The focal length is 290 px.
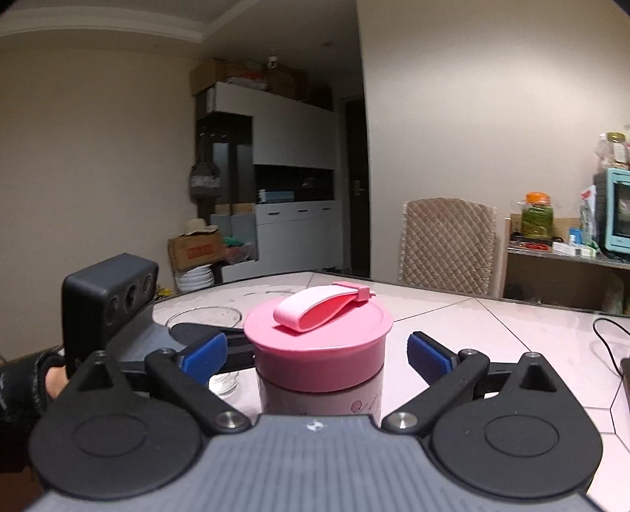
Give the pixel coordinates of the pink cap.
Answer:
[319, 342]

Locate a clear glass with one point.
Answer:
(205, 315)

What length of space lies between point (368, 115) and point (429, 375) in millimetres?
1586

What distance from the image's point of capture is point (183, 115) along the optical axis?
2.095 meters

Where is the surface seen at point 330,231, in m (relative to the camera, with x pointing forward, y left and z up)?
(3.182, -0.136, 0.372)

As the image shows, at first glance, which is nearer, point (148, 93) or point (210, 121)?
point (148, 93)

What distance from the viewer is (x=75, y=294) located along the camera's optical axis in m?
0.115

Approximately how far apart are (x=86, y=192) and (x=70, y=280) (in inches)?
87.36

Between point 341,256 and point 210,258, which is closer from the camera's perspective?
point 210,258

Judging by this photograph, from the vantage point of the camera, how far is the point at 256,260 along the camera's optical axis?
2.487 meters

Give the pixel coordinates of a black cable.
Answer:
[605,343]

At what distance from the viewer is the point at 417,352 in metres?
0.130

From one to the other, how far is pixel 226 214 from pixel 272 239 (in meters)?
0.490

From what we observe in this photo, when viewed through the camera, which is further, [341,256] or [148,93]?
[341,256]

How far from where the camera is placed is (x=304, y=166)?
2812 mm

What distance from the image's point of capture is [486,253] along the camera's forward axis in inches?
41.74

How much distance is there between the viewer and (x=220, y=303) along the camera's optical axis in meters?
0.596

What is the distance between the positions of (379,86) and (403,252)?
0.907 m

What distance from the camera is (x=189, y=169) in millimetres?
2251

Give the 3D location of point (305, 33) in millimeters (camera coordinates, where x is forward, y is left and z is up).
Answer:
(1814, 102, 1871)
